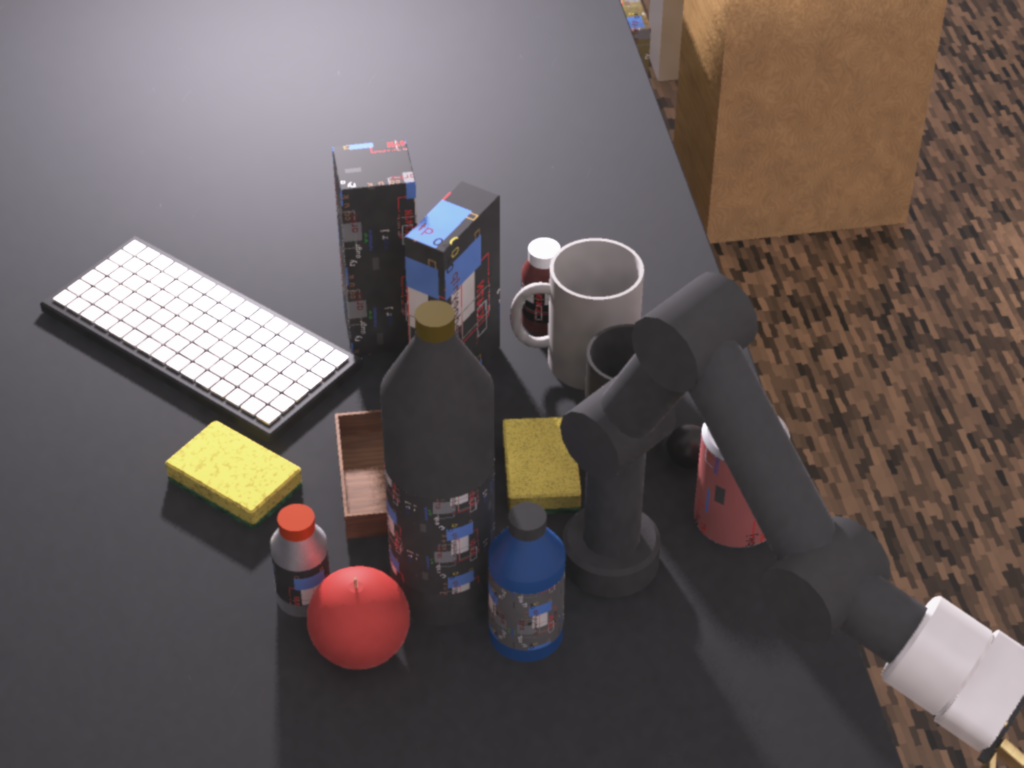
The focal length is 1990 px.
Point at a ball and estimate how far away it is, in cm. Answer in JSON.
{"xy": [685, 446], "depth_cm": 177.3}
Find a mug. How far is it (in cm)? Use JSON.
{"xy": [582, 313], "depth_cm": 180.8}
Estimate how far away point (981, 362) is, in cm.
303.6
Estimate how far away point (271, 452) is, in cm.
177.9
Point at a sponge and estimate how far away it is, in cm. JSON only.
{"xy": [234, 475], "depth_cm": 175.9}
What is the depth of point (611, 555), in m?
1.675
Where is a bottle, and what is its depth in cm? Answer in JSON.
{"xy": [439, 471], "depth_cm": 153.9}
